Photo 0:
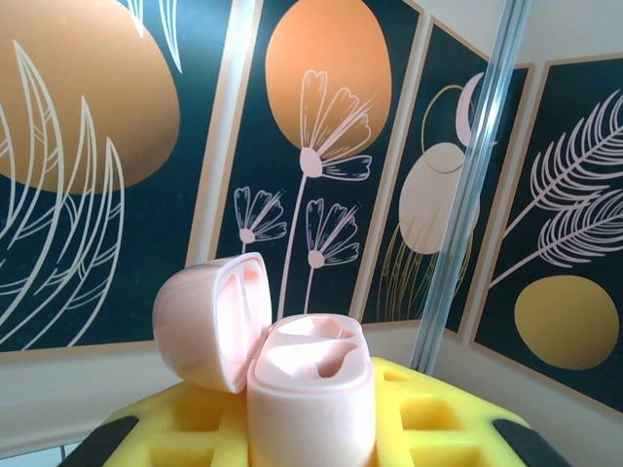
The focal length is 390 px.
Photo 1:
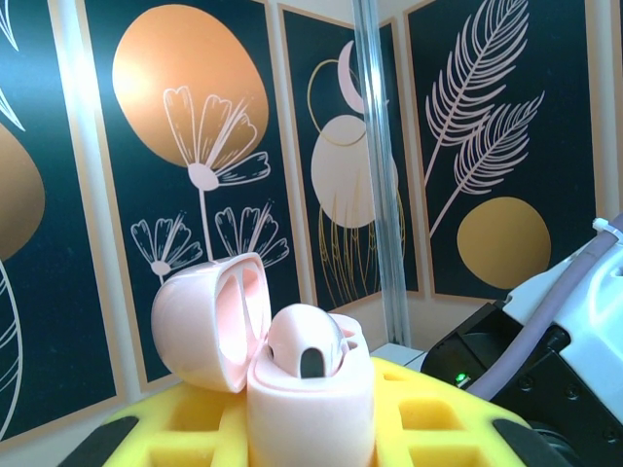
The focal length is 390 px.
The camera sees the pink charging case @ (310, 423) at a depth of 2 inches.
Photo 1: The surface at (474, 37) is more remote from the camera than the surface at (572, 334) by 22 inches.
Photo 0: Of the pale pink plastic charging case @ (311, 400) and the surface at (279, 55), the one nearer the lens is the pale pink plastic charging case @ (311, 400).
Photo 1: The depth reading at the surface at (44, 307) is 19 inches.
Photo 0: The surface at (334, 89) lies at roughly 25 inches from the camera.
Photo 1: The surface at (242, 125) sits 27 inches from the camera.
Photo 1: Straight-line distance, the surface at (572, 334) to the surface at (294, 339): 6 inches.
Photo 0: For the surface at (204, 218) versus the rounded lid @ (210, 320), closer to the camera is the rounded lid @ (210, 320).
